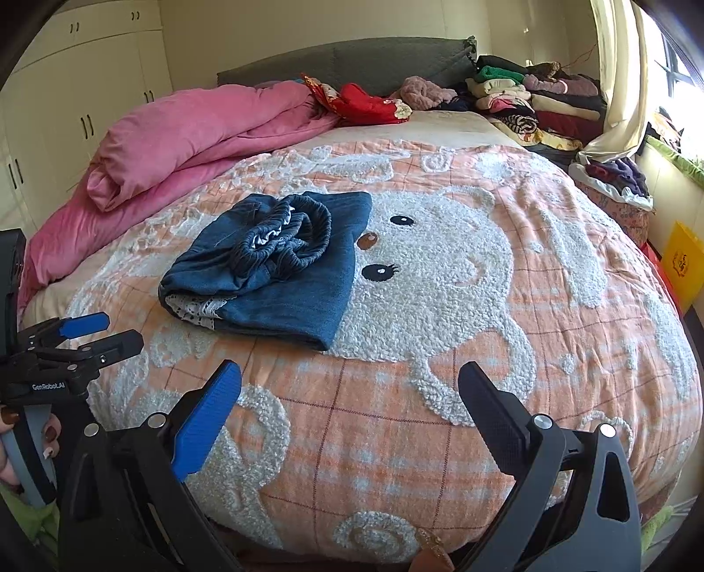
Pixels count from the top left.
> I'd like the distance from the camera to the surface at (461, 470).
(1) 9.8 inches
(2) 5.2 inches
2
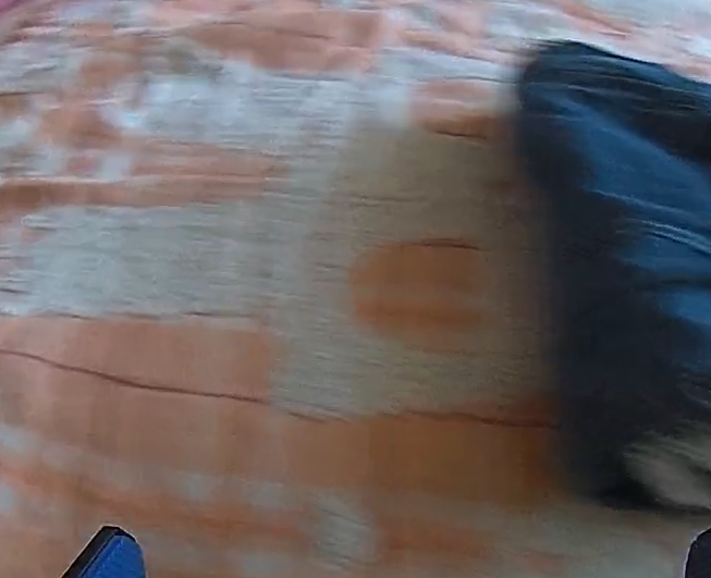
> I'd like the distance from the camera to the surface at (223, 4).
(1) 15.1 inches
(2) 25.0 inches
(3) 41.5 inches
1
